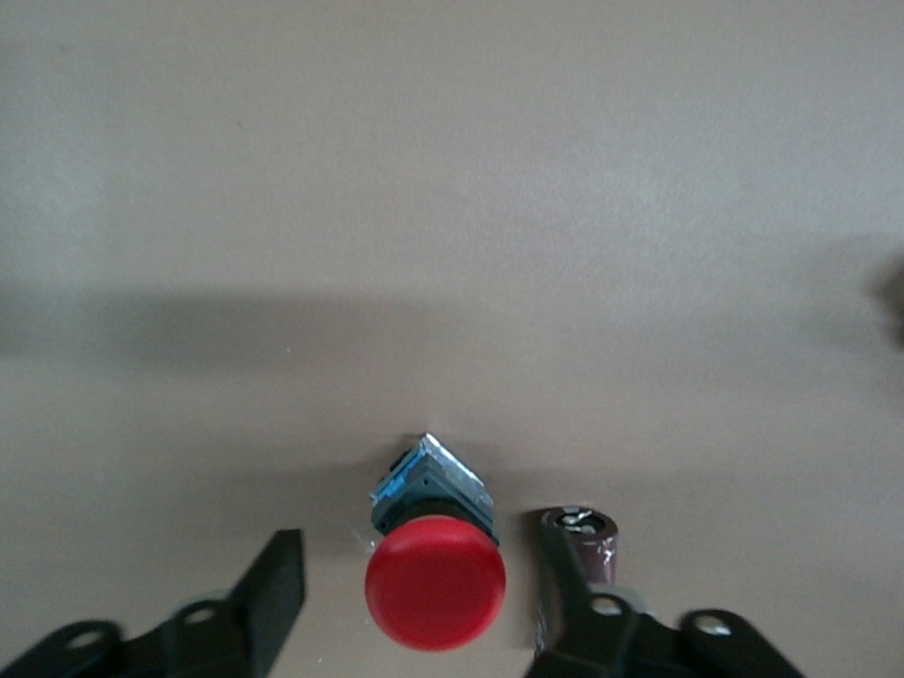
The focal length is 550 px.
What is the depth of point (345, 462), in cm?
21.5
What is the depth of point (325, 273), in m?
0.205
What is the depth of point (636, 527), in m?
0.228
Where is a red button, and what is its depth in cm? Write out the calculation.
Location: (434, 586)
Opposite edges: (366, 583), (504, 583)
Apparent size = 504 − 366 = 138 px
Real size ≈ 3.7 cm
Distance from the camera = focal length × real size ÷ apparent size = 550 × 3.7 ÷ 138 = 14.7 cm
